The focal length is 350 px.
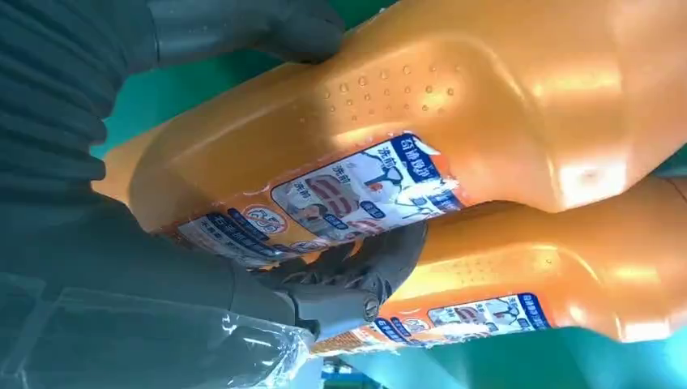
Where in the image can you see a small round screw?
(370, 308)

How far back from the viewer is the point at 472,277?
0.15 meters
